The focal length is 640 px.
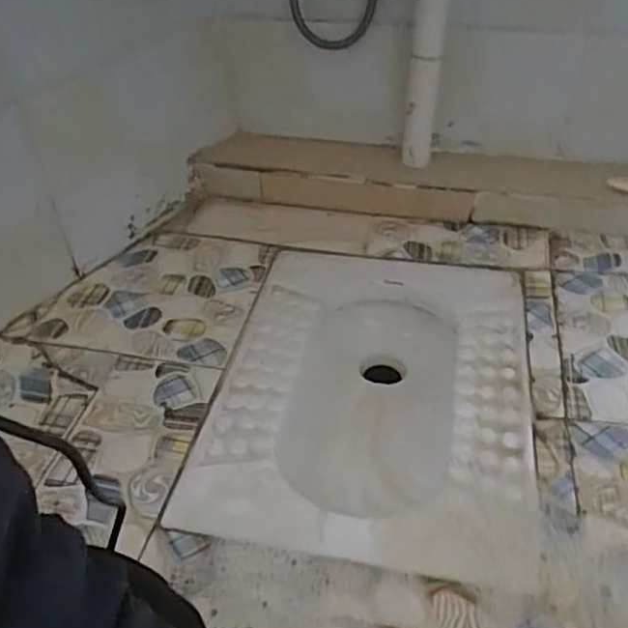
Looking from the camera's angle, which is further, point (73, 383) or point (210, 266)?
point (210, 266)

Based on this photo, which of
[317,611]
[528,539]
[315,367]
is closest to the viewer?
[317,611]

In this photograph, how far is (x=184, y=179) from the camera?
1.21 m

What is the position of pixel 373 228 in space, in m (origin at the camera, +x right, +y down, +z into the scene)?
(0.107, -0.154, 1.156)

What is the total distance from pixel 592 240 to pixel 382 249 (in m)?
0.38

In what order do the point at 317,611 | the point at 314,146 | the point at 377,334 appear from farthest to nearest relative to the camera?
the point at 314,146 → the point at 377,334 → the point at 317,611

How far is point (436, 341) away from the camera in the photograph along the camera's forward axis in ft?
3.38

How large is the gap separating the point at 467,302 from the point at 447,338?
6.4cm

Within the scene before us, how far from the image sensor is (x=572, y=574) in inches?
25.43

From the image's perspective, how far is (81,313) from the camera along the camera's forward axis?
0.95m

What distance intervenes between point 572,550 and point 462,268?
0.53 meters

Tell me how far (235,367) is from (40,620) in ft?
2.18

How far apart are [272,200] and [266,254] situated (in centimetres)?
11.6

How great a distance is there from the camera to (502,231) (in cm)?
117.1

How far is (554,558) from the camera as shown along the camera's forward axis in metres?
0.66

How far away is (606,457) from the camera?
76.6cm

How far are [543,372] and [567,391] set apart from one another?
0.04m

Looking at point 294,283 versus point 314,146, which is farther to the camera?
point 314,146

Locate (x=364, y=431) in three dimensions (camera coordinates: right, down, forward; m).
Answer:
(0.069, 0.160, 0.879)

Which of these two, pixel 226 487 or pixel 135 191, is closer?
pixel 226 487

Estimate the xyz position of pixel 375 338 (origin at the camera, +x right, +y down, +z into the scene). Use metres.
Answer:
(0.101, 0.040, 1.055)

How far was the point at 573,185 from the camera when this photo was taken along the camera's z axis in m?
1.11

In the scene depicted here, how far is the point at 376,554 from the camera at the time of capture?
658mm
